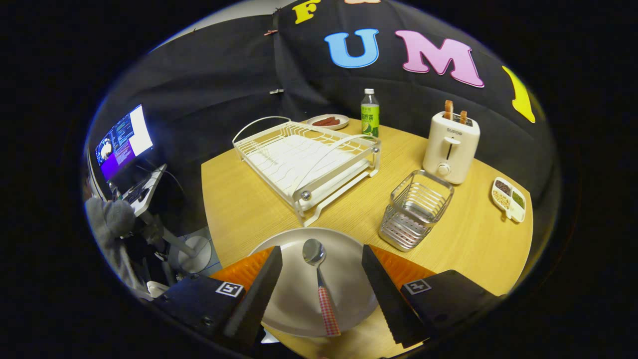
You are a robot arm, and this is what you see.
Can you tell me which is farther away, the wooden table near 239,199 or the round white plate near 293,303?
the wooden table
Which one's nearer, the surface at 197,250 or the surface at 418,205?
the surface at 418,205
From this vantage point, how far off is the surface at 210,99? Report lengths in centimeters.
approximately 70.1 centimetres
